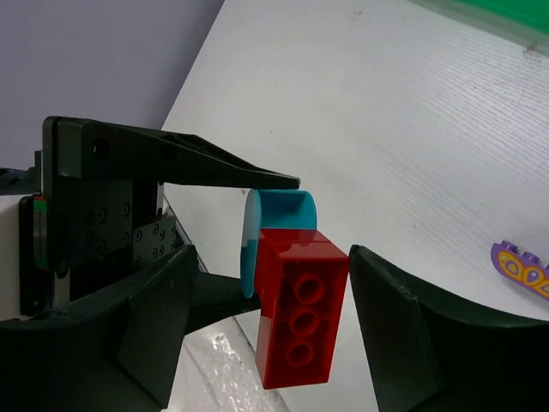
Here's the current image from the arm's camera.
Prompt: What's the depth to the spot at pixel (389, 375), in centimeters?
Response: About 9.5 centimeters.

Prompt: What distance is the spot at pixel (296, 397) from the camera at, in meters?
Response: About 0.396 meters from the camera.

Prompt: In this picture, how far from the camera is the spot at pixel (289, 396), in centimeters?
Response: 40.2 centimeters.

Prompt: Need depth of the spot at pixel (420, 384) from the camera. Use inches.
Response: The camera is 2.9 inches from the spot at pixel (420, 384).

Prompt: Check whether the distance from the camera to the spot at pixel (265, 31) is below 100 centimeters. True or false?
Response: True

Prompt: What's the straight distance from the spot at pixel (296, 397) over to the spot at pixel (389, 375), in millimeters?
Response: Roughly 350 millimeters.

